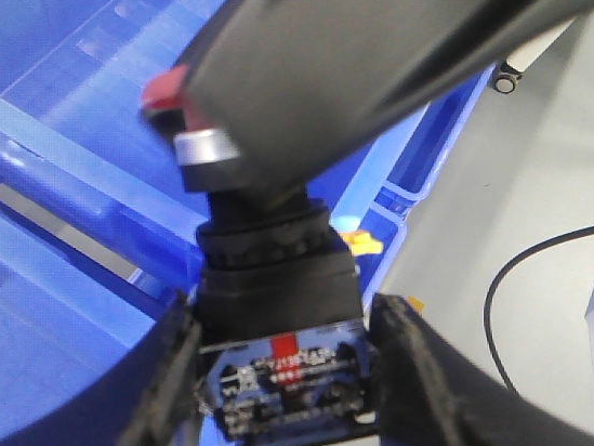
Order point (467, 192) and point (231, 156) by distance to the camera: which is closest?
Point (231, 156).
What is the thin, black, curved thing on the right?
A cable
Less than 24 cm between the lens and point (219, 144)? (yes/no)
Yes.
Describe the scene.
A dark gripper reaches in from the top, with blurry black and white parts close to the camera below it. Behind it are blue plastic containers on the left and a plain grey surface on the right. A thin black cable curves along the right side, and a caster wheel is visible near the top right corner.
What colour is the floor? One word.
Grey
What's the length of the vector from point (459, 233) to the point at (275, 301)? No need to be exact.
138 cm.
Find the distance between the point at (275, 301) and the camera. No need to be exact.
11 cm.
